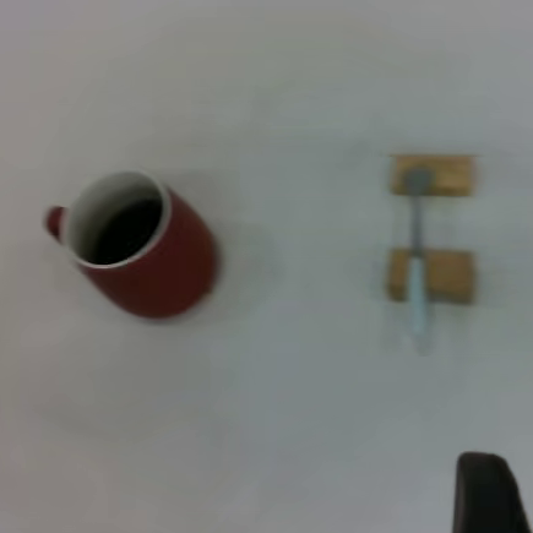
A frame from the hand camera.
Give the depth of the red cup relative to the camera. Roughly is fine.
19 inches
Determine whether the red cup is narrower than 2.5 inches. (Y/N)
N
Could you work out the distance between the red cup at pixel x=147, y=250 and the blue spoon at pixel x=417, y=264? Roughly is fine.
7 inches
